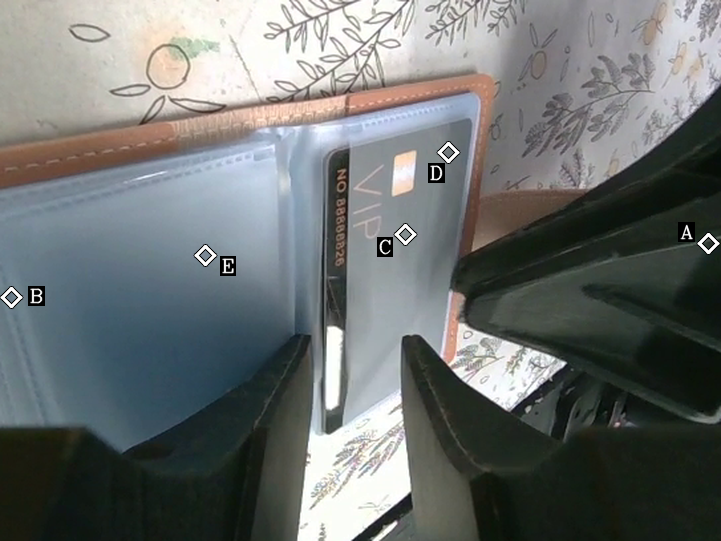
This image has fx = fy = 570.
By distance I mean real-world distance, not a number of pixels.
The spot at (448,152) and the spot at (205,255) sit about 7.9 cm from each other.
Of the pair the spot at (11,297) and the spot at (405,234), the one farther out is the spot at (405,234).
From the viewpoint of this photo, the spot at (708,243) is 15.1 cm away.
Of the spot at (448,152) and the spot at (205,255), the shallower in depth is the spot at (205,255).
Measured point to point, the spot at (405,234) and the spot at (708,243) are 8.2 cm apart.
